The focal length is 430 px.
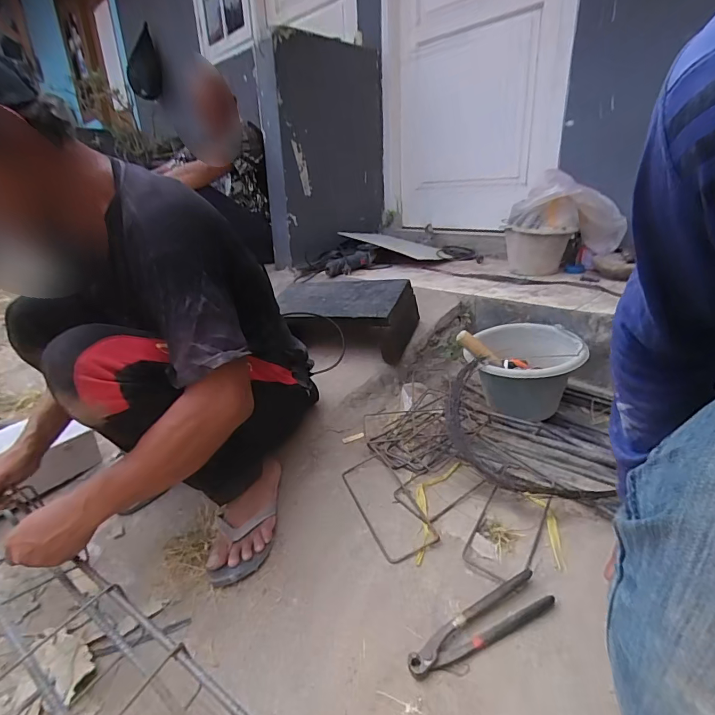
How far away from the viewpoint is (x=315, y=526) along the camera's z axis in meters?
0.772

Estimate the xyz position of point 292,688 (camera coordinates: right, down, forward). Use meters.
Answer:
(-0.083, 0.422, 0.544)

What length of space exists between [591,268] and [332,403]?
96.5 centimetres

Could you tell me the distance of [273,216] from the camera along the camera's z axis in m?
1.657

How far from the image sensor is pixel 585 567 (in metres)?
0.633

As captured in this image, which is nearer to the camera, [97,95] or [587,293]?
[587,293]

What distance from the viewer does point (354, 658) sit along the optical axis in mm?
572

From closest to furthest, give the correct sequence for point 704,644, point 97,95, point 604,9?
1. point 704,644
2. point 604,9
3. point 97,95

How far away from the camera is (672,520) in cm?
16.6

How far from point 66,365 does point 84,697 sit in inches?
16.56

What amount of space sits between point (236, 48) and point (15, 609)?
227.4 cm

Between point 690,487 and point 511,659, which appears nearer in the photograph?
point 690,487

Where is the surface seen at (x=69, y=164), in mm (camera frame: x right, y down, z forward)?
(-398, -266, 591)

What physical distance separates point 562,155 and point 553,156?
7.87 inches

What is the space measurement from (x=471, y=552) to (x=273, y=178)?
1462 mm

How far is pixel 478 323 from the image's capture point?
4.208 feet

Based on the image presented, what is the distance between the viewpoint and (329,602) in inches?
25.33

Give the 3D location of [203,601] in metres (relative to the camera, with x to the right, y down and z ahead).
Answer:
(-0.238, 0.378, 0.660)

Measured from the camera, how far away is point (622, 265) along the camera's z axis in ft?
4.173

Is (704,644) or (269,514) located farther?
(269,514)

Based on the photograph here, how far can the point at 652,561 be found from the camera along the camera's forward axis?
0.588 ft

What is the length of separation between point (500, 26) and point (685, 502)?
1809 millimetres

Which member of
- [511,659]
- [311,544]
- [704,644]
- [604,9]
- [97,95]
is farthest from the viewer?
[97,95]
